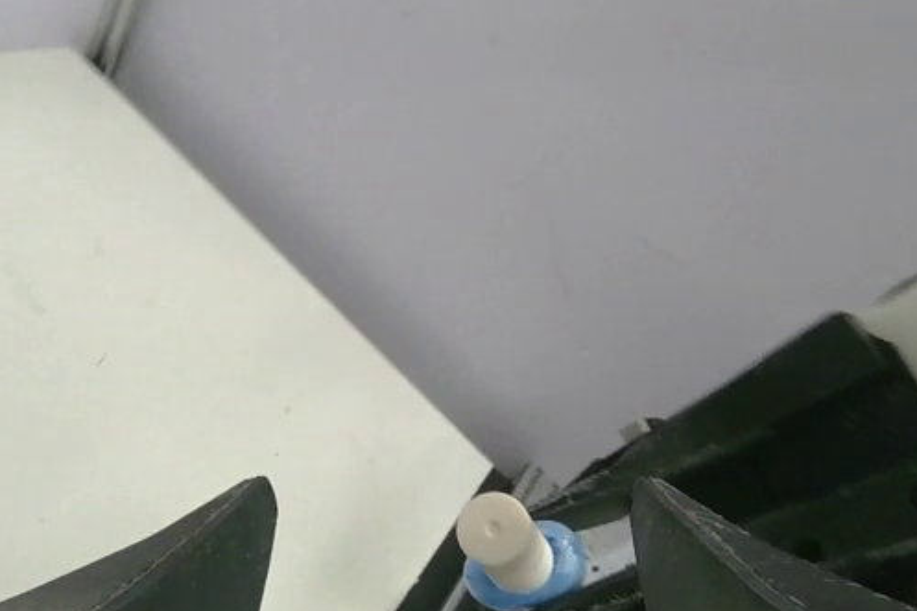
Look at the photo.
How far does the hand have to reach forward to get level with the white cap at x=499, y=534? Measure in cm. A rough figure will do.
1 centimeter
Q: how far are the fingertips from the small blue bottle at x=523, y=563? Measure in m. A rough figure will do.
0.05 meters
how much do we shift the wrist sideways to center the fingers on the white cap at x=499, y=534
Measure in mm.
Right: 11 millimeters
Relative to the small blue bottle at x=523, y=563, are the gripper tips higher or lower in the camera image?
Higher
